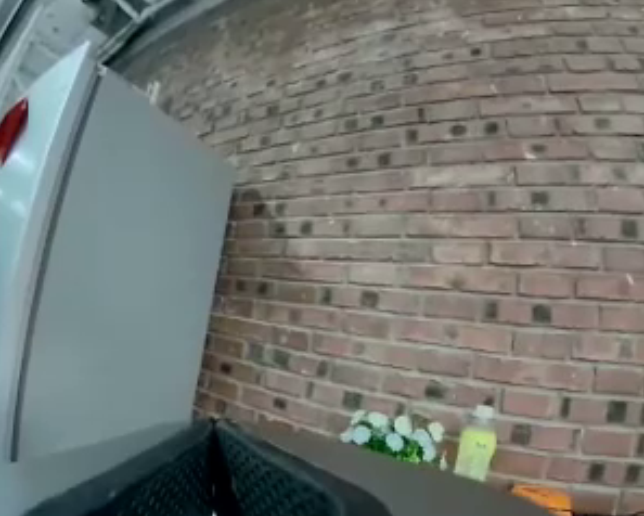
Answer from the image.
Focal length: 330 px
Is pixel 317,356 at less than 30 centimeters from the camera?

no

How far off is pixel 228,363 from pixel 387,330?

approximately 43.7 centimeters

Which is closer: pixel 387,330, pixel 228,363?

pixel 387,330

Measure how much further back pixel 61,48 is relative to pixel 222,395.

approximately 59.6 centimeters

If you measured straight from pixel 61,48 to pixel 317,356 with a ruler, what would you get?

approximately 234.5 centimeters

